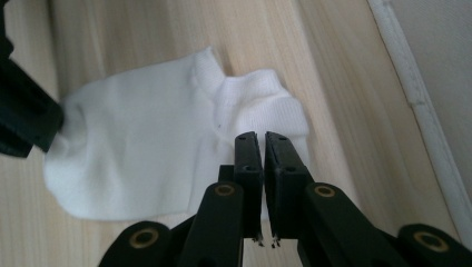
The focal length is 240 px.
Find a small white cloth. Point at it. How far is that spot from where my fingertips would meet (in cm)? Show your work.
Where the fingertips would meet: at (254, 147), depth ≈ 11.2 cm
Small white cloth: at (156, 119), depth ≈ 13.9 cm
Ahead = object depth − fingertip depth = 13.9 − 11.2 = 2.7 cm
Right of the fingertips ≈ -5.4 cm
Down from the fingertips ≈ -1.4 cm
Distance = √(ahead² + right² + down²) = √(2.7² + (-5.4)² + (-1.4)²) = 6.2 cm
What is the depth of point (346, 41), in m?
0.13
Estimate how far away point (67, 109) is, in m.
0.14
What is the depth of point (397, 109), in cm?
12.3
